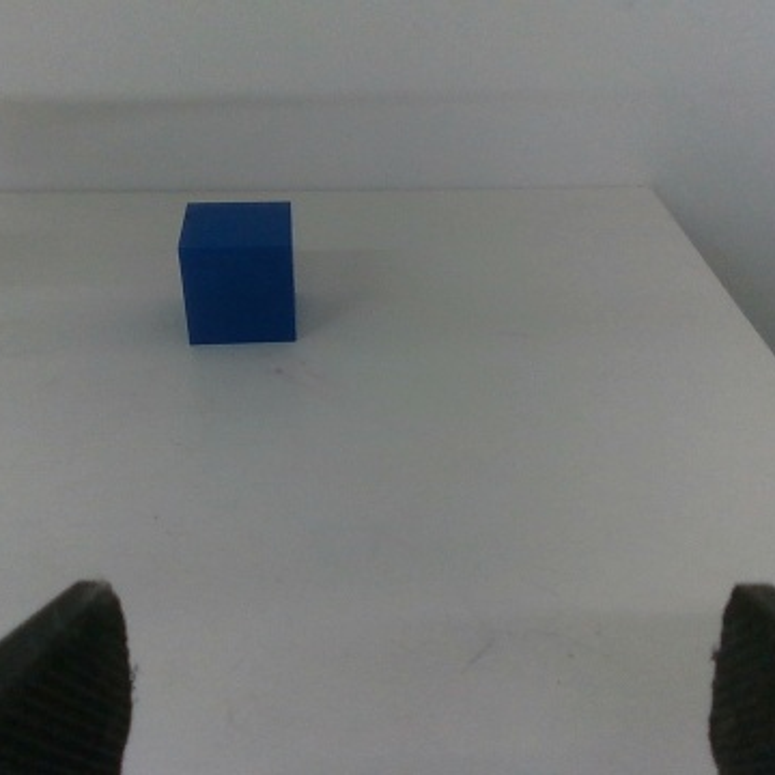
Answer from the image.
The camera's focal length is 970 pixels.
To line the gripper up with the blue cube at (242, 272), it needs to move 6.8 cm to the left.
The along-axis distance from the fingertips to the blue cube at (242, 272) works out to 33.9 cm.
